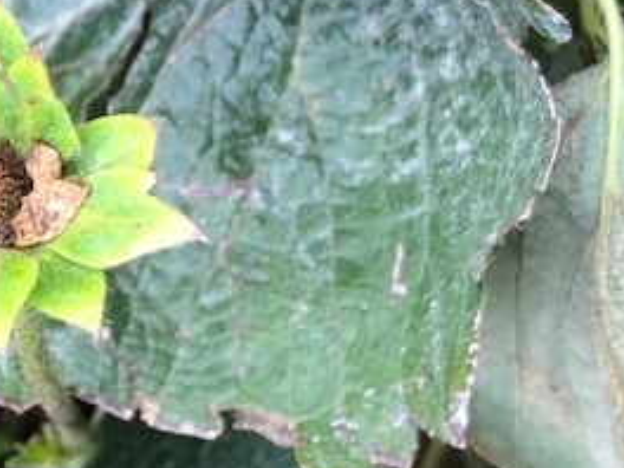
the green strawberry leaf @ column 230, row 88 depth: 24.4 centimetres.
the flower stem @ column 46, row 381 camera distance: 22.6 centimetres.
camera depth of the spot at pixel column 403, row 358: 23.8 centimetres.
